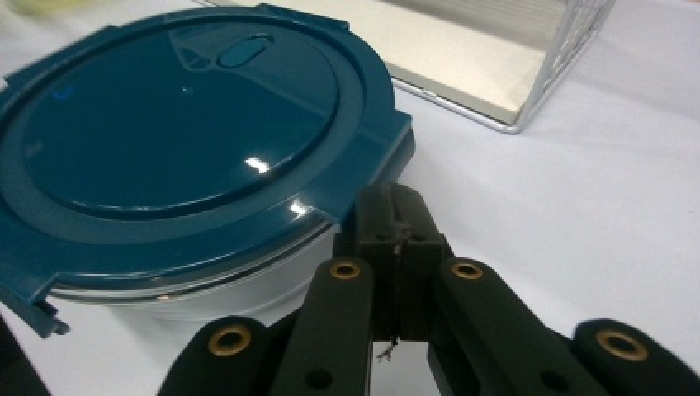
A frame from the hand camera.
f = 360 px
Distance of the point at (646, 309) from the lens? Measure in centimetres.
14.3cm
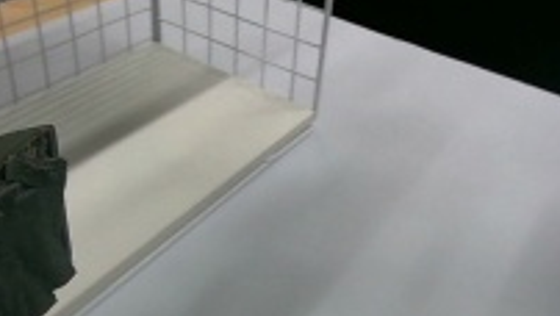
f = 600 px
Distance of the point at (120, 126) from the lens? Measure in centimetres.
39.2cm
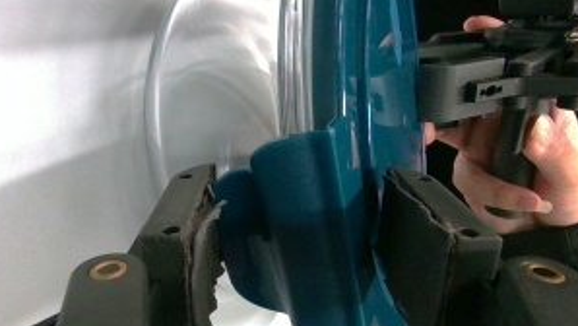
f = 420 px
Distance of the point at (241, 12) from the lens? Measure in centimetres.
23.4cm
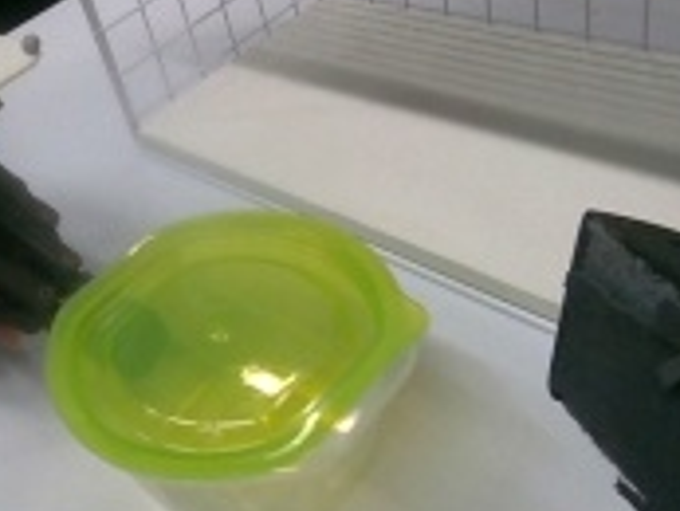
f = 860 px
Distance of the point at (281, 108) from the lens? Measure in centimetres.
43.0cm
